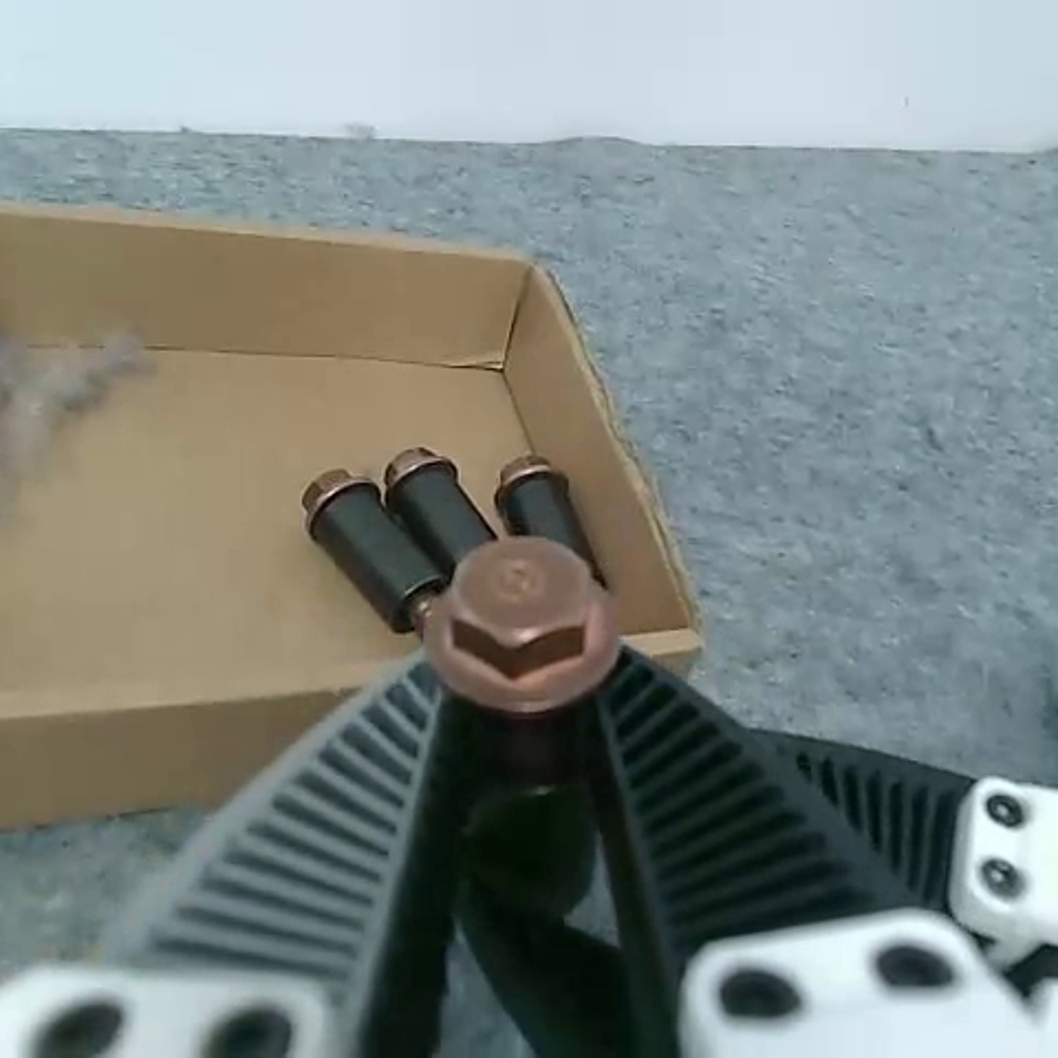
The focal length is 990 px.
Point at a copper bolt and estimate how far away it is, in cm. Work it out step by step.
Pixel: (512, 624)
Edges: (464, 698), (583, 562)
Size in pixels = √((583 - 464)² + (698 - 562)²) = 181 px
True size ≈ 2.2 cm
Distance = focal length · true size / size in pixels = 990 · 2.2 / 181 = 12.0 cm
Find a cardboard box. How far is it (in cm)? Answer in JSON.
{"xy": [245, 289], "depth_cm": 31.6}
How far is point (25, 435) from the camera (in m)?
0.290
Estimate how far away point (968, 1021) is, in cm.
6.9
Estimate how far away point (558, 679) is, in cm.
11.7
